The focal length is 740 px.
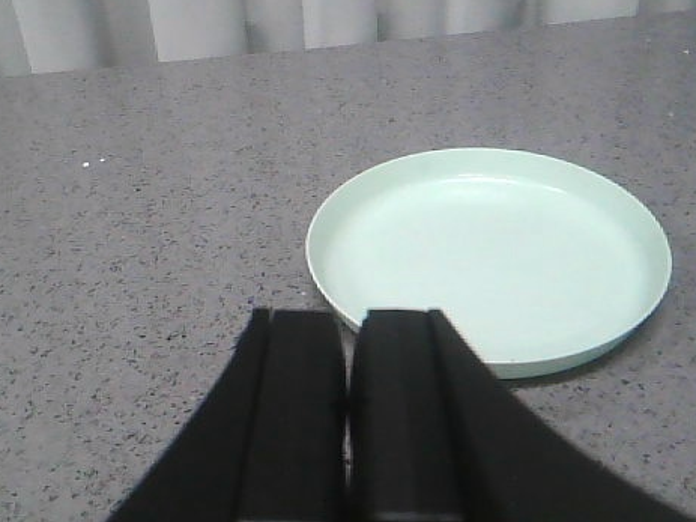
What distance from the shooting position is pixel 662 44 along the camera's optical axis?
2.172 ft

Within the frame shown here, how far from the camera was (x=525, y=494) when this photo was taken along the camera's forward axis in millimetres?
71

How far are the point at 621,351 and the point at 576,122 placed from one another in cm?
24.3

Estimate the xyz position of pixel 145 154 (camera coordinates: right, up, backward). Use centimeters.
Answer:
(-14.7, 7.7, -52.9)

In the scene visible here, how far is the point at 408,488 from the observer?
82 mm

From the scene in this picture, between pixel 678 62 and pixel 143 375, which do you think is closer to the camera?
pixel 143 375

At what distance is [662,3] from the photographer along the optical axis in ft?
2.366

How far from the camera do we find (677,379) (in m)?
0.333

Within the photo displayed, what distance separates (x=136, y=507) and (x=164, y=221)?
0.398 meters

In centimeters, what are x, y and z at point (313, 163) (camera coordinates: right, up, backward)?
(-2.4, 6.8, -50.7)

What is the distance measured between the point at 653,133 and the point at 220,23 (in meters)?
0.389

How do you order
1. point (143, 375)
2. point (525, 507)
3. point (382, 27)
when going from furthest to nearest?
point (382, 27) → point (143, 375) → point (525, 507)

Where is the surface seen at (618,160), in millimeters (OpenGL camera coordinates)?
(182, 68, -491)

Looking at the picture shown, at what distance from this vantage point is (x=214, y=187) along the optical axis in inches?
19.20

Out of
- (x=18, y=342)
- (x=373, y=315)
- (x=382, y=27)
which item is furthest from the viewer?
(x=382, y=27)

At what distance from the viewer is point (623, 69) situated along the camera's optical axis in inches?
24.30

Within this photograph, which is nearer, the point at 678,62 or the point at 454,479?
the point at 454,479

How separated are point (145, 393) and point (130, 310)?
6.2 cm

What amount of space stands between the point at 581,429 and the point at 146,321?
21.4cm

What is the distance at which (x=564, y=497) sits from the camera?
0.233 feet

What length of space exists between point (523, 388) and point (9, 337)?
0.252 meters

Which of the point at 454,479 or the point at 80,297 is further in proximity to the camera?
the point at 80,297

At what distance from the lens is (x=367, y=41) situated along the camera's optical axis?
0.698 m
